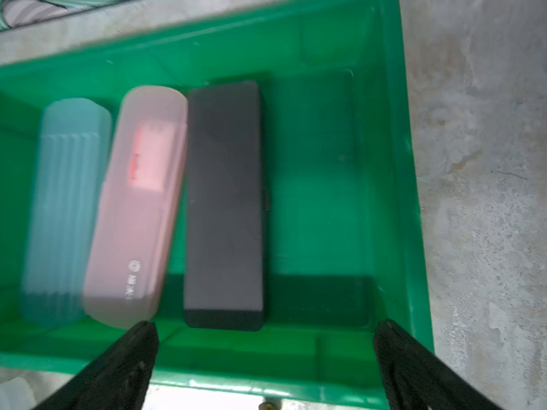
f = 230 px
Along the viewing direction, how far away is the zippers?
Not in frame.
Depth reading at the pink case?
~215mm.
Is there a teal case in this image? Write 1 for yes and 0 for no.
1
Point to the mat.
Not found.
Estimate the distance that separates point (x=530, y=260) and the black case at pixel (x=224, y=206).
~235mm.
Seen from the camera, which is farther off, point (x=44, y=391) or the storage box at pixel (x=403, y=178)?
Point (x=44, y=391).
